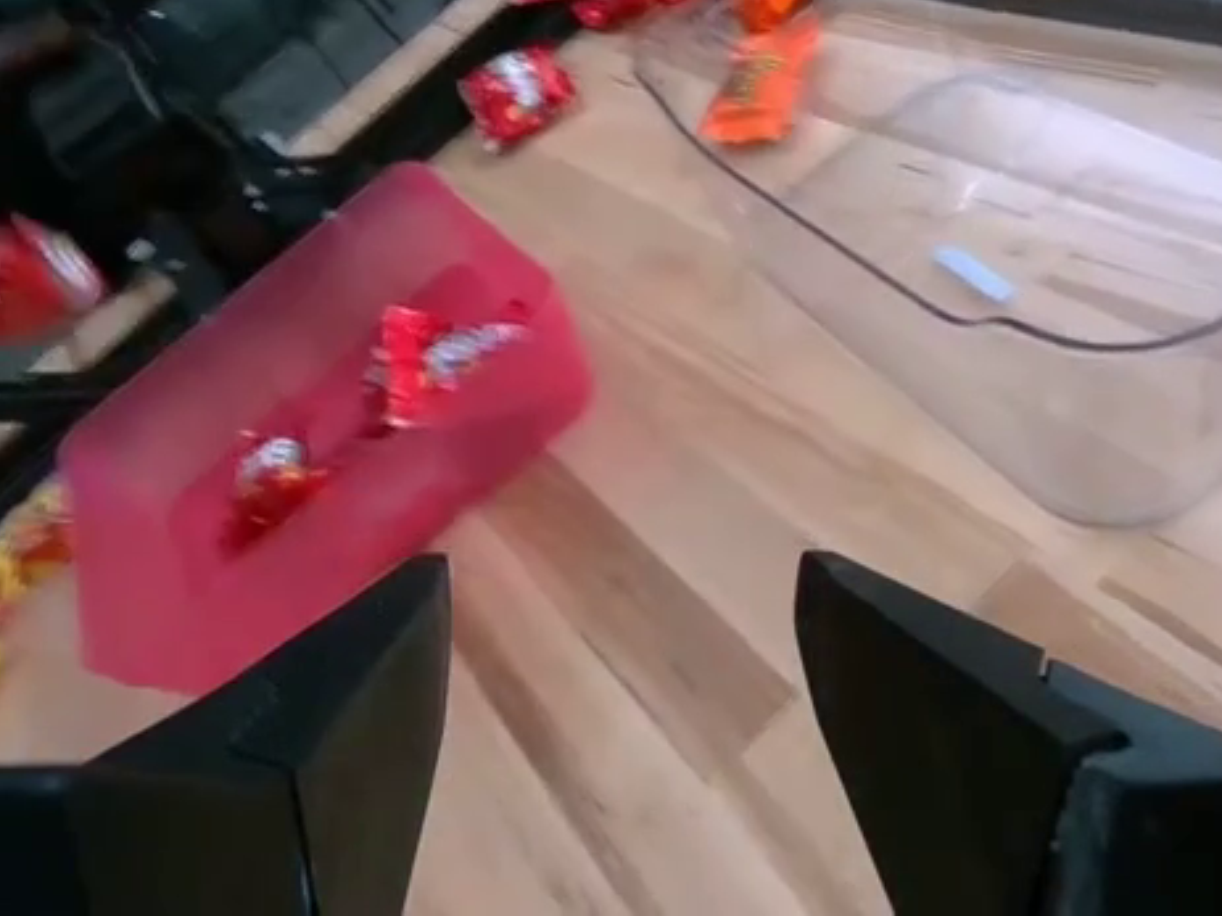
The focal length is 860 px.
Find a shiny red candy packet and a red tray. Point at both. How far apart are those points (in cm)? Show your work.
Shiny red candy packet: pixel (518, 88), depth ~ 56.3 cm
Red tray: pixel (188, 608), depth ~ 34.9 cm
Offset across the image ~ 32.7 cm
Depth offset = 56.3 - 34.9 = 21.4 cm
Distance = sqrt(offset across the image**2 + depth offset**2) = sqrt(32.7**2 + 21.4**2) = 39.1 cm
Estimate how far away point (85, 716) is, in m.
0.44
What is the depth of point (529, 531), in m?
0.38
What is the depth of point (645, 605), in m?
0.33
